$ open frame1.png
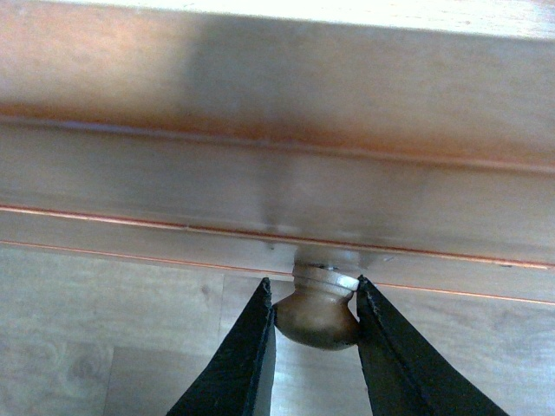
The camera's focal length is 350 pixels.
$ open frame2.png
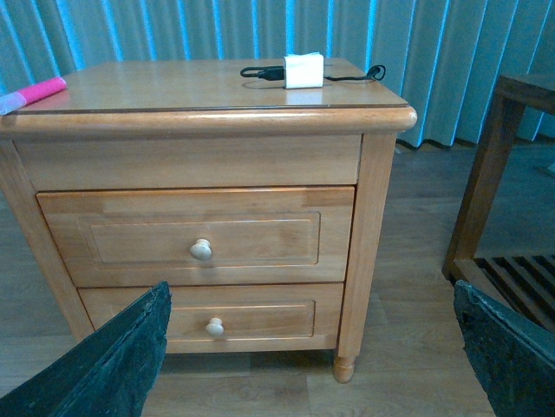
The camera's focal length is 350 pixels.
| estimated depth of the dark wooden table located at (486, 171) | 689 mm. |
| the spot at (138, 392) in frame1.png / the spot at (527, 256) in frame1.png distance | 422 mm. |
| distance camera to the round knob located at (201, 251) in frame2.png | 417 mm. |
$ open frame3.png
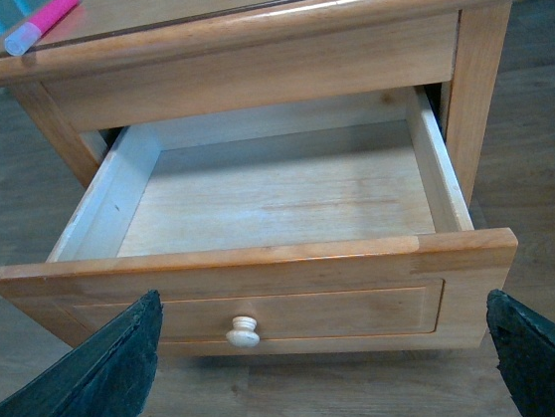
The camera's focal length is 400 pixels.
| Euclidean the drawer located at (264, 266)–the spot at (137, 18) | 252 mm. |
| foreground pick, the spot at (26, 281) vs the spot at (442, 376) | The spot at (26, 281). |
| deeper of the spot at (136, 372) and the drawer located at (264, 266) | The drawer located at (264, 266). |
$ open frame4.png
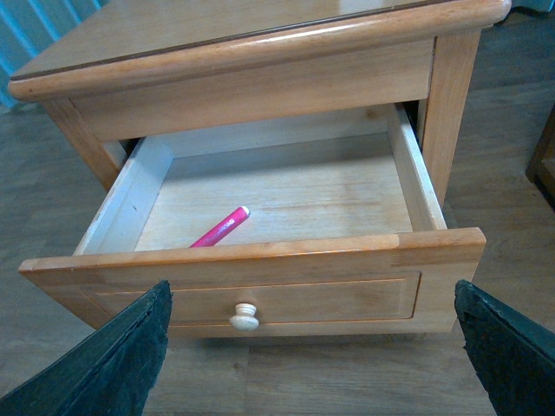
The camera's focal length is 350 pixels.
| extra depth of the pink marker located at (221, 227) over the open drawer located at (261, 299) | 117 mm. |
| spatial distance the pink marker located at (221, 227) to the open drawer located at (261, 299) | 141 mm. |
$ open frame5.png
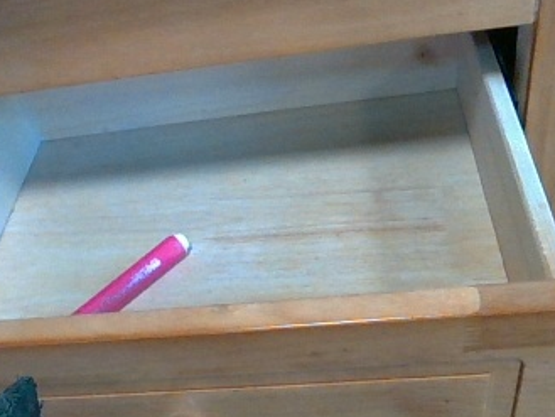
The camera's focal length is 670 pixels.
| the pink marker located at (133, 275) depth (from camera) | 407 mm. |
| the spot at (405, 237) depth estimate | 406 mm. |
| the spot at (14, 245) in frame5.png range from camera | 461 mm. |
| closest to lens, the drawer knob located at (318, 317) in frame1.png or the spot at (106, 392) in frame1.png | The drawer knob located at (318, 317) in frame1.png. |
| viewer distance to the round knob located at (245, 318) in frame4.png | 290 mm. |
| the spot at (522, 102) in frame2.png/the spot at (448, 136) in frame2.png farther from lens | The spot at (448, 136) in frame2.png. |
